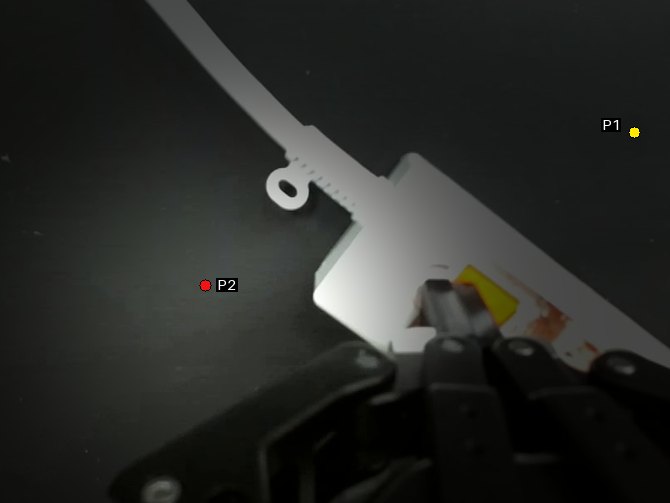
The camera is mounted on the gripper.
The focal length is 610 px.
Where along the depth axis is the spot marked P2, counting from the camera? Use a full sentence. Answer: The spot marked P2 is at a depth of 21.2 cm.
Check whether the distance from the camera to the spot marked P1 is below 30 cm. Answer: Yep.
